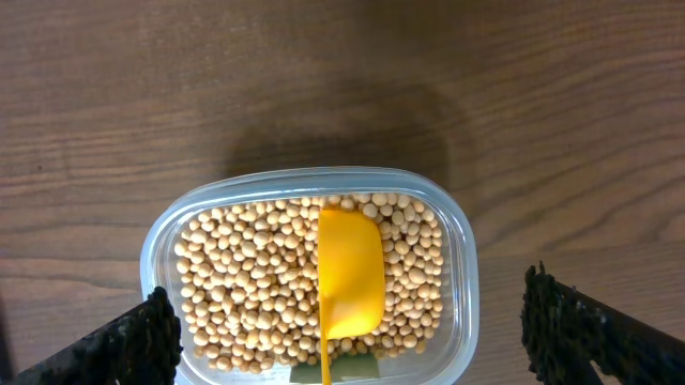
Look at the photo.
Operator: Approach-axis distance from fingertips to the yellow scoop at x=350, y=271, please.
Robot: 6.2 centimeters ahead.
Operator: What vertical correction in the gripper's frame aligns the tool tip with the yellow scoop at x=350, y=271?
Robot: Move 3.2 centimeters down.
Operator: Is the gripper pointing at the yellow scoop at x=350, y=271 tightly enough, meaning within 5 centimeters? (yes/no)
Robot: Yes
